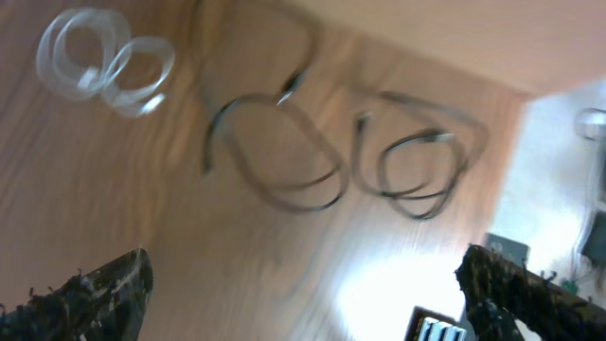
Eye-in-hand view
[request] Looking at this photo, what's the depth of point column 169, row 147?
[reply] About 43.0 cm.
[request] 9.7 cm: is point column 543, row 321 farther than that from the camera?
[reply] Nope.
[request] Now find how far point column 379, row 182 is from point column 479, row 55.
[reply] About 21.7 cm.
